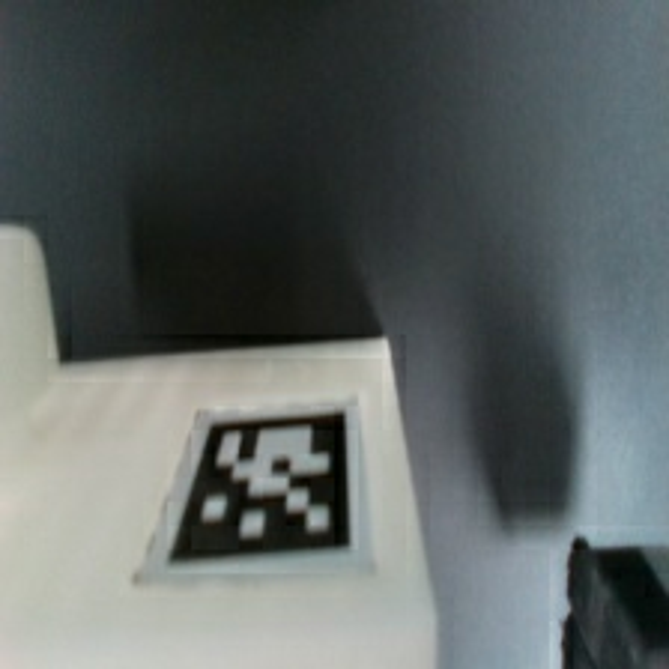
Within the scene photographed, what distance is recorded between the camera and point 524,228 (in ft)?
0.265

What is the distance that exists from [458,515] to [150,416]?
0.185ft

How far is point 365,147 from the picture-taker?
0.256 feet

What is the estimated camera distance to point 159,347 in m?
0.084

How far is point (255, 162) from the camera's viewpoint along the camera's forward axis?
0.078m

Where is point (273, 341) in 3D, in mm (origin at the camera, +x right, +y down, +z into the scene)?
(-12, 1, 84)

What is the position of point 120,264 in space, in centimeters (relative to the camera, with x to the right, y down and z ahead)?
(-3.7, -0.6, 8.1)

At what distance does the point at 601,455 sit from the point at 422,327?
3.7cm

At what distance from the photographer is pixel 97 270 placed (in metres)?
0.081

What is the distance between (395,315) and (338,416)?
2.0 cm

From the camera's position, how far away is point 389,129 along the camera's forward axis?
0.077 m

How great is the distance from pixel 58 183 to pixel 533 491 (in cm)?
8.9

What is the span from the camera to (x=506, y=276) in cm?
8.2

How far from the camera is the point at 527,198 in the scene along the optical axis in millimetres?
80

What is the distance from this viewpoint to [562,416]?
8.7 cm

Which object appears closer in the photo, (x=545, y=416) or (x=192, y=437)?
(x=192, y=437)

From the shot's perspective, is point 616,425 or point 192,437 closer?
point 192,437

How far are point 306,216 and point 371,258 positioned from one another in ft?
0.039

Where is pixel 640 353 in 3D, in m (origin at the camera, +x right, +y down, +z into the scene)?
(0.054, 0.002, 0.085)
